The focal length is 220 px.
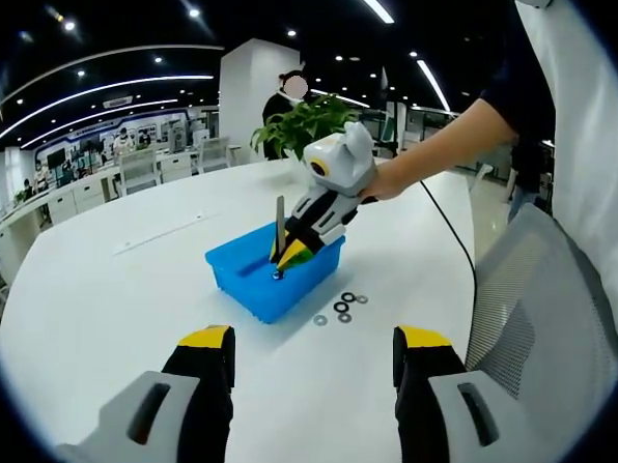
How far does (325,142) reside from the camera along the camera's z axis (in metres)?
0.243

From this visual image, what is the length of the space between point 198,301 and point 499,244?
50.7 cm

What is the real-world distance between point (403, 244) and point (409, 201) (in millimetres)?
318

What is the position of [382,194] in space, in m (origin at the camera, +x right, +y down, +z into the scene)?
(0.099, -0.051, 0.283)

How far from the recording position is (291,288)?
24.3cm

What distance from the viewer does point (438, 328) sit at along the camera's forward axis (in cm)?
21.3

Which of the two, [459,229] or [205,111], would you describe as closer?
[459,229]

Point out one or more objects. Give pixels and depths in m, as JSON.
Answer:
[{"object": "potted plant", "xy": [302, 125], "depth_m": 0.639}]

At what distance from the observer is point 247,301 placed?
9.10 inches

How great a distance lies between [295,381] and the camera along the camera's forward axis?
0.166 meters

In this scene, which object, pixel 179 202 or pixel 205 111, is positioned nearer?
pixel 179 202

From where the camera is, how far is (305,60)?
3.391 metres

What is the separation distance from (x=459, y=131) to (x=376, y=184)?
0.145 m

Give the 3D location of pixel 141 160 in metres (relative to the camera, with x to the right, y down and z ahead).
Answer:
(-1.800, -0.762, 1.747)

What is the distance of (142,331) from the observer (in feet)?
0.615

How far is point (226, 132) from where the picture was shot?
10.843 ft

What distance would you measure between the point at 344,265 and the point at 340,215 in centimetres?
10.9
